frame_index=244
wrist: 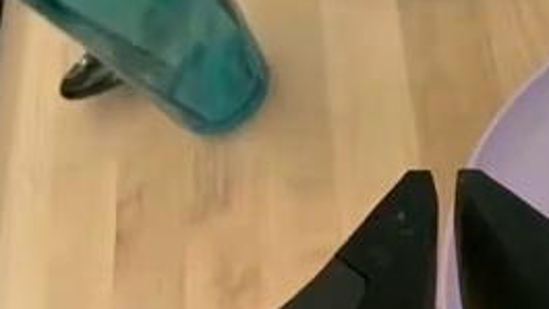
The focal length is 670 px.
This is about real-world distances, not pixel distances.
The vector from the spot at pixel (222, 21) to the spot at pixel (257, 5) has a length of 0.091 meters.
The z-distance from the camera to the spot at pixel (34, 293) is 0.435 meters.
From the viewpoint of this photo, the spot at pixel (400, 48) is 0.364 meters away.
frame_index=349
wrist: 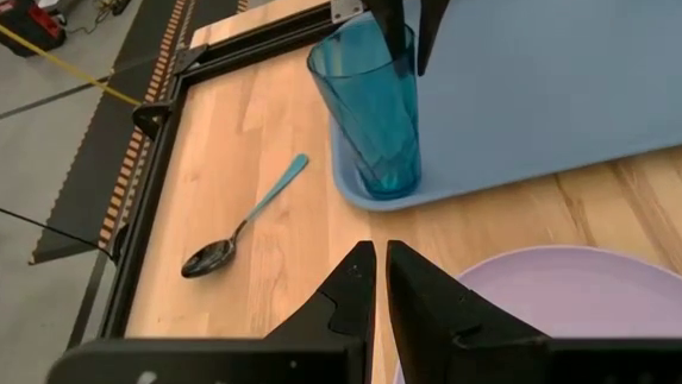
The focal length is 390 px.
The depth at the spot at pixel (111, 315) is 0.440 meters.
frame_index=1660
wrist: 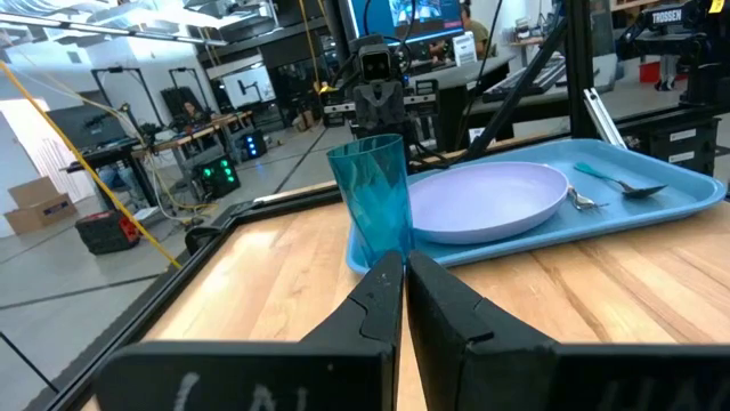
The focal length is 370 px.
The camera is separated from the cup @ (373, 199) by 0.413 meters.
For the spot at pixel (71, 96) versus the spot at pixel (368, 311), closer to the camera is the spot at pixel (368, 311).
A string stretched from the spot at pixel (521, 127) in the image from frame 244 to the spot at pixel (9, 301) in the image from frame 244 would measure 0.321 meters.
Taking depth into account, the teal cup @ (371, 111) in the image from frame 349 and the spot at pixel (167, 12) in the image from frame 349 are 3.336 meters apart.
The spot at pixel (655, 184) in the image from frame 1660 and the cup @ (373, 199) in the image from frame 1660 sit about 0.387 meters from each other.
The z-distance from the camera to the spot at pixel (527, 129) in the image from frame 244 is 0.296 meters.
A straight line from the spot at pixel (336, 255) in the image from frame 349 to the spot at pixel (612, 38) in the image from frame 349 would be 0.395 meters long.
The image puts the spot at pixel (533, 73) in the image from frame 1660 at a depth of 0.686 meters.
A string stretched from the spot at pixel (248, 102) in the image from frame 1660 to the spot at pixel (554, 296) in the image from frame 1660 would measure 5.919 meters.
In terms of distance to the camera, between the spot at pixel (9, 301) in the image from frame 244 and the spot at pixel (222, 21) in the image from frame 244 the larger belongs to the spot at pixel (9, 301) in the image from frame 244.
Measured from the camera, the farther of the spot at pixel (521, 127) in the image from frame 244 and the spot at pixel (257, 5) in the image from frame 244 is the spot at pixel (257, 5) in the image from frame 244.
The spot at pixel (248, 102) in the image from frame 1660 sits 5.642 meters from the camera.
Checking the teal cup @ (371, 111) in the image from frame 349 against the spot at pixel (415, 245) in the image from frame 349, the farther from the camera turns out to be the spot at pixel (415, 245) in the image from frame 349.
